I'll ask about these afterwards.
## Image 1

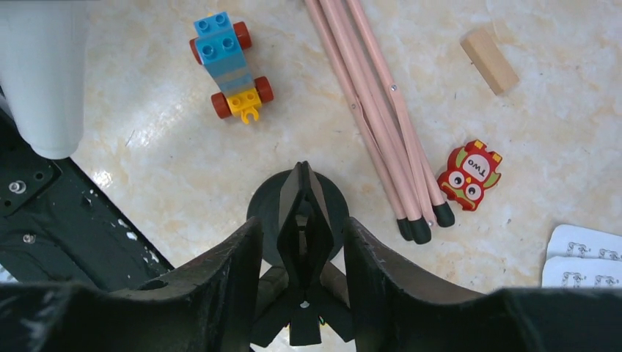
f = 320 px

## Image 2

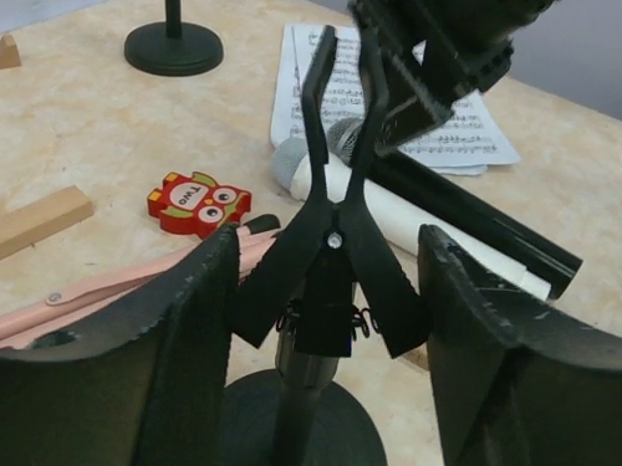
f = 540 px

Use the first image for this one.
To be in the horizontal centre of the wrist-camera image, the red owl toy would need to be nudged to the left.
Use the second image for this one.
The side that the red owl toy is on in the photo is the left.
